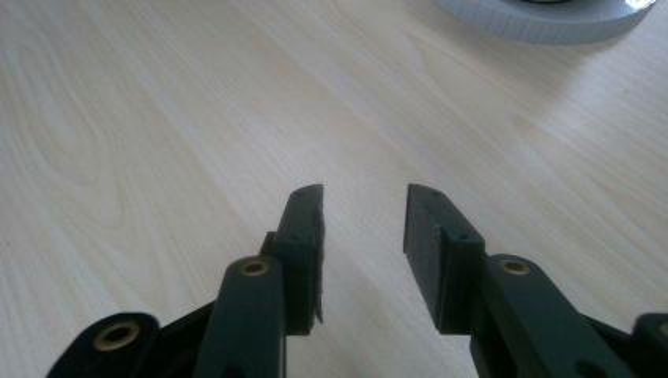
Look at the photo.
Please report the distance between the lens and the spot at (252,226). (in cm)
15.7 centimeters
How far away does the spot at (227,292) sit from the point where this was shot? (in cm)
6.3 centimeters
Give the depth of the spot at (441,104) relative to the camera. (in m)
0.188 meters
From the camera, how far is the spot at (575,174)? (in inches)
6.6 inches
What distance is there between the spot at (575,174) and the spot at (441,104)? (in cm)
7.4 centimeters
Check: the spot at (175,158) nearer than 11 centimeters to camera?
no
